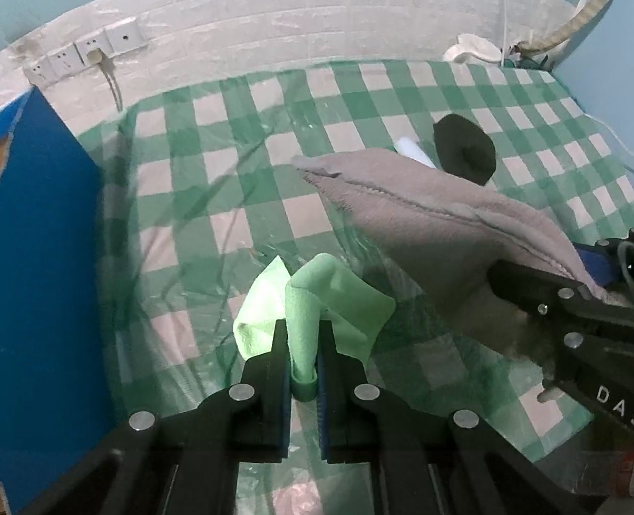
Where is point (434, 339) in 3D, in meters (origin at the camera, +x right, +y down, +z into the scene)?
(0.082, 0.057, 0.210)

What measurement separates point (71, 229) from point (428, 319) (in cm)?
26.2

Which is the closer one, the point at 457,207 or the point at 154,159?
the point at 457,207

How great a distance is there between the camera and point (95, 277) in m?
0.199

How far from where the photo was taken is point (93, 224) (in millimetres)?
213

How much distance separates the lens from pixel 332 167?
162mm

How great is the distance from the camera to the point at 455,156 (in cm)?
25.5

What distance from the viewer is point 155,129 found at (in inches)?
10.03

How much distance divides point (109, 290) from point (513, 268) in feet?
0.815

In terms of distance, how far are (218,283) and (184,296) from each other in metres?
0.025

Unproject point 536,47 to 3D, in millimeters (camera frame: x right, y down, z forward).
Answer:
(704, -643, 678)

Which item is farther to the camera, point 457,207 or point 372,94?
point 372,94

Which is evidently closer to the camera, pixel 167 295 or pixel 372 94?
pixel 167 295

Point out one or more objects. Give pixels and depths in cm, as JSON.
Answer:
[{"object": "grey towel", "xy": [433, 216], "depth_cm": 13.8}, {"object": "blue cardboard box", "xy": [32, 259], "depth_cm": 12.8}, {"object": "light green cloth", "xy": [329, 301], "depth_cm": 13.1}]

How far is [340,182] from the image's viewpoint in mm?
158

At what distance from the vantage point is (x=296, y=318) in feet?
0.338

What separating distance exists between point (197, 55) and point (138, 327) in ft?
2.308

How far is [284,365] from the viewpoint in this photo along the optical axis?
0.093 m
